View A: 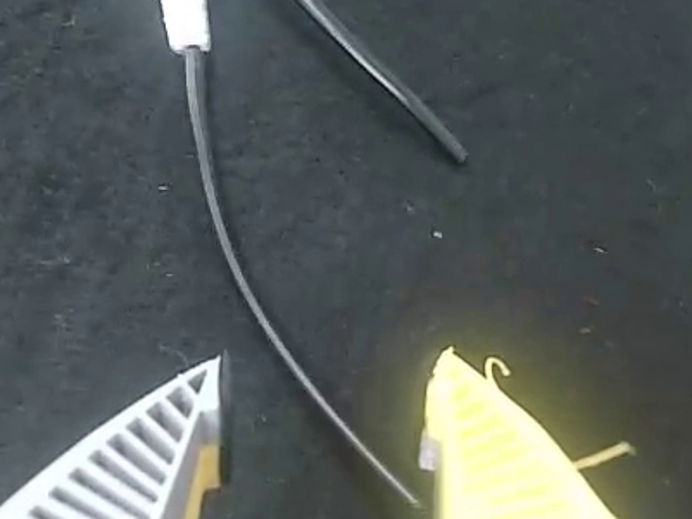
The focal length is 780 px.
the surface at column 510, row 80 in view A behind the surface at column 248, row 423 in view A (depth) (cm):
5.4
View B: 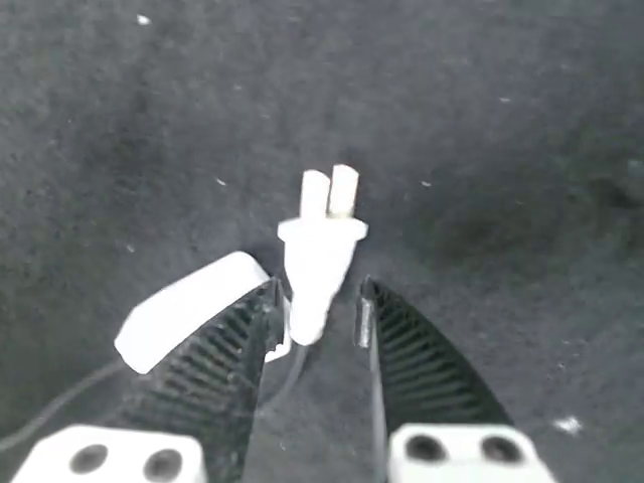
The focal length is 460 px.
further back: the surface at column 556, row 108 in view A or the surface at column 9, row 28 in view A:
surface at column 556, row 108 in view A
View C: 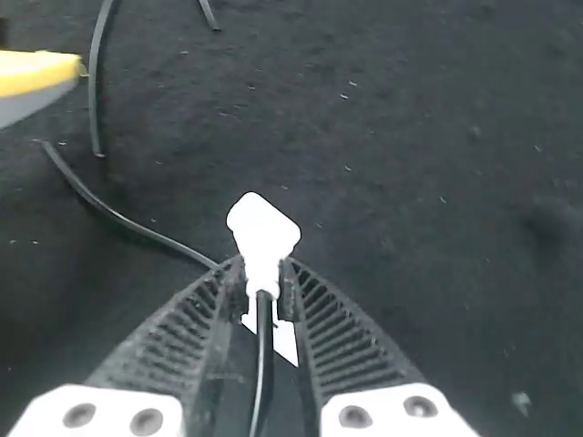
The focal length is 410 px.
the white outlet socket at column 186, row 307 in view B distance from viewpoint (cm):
13.8
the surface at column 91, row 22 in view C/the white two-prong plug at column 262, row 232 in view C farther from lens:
surface at column 91, row 22 in view C
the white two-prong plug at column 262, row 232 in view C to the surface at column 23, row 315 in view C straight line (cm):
14.7
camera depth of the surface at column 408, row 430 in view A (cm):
17.7
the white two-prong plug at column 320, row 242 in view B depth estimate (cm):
12.8
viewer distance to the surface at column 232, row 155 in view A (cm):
19.4
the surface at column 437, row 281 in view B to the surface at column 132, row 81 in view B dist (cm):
10.3
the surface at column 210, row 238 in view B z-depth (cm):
14.0
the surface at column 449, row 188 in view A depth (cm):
20.5
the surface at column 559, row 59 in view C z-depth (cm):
26.0
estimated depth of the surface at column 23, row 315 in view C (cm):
20.4
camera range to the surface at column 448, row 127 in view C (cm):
24.4
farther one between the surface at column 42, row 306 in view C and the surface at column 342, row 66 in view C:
surface at column 342, row 66 in view C
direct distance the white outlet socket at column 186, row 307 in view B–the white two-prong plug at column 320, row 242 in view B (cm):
4.6
